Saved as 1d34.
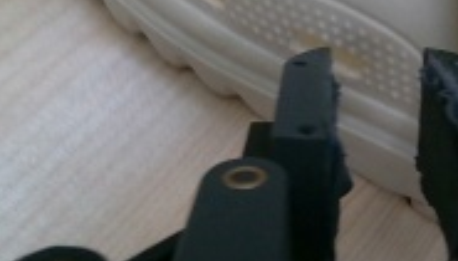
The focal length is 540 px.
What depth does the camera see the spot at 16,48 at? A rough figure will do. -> 15 centimetres
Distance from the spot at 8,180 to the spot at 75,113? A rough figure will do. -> 2 centimetres
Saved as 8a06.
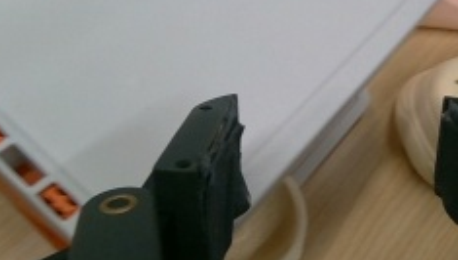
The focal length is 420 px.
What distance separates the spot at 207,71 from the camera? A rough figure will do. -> 14 centimetres
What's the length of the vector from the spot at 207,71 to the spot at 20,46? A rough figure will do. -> 5 centimetres
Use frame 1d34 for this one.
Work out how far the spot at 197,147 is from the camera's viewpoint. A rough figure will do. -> 15 centimetres
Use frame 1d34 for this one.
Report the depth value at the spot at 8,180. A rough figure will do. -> 14 centimetres
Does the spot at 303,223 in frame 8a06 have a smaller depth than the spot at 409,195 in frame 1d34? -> no
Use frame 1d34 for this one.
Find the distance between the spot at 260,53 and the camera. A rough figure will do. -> 13 centimetres
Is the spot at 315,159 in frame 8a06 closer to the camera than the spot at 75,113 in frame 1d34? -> no
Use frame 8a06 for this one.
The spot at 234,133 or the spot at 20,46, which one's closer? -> the spot at 234,133
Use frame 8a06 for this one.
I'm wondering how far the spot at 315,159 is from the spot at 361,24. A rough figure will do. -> 16 centimetres
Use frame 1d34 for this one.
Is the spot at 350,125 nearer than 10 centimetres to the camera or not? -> no
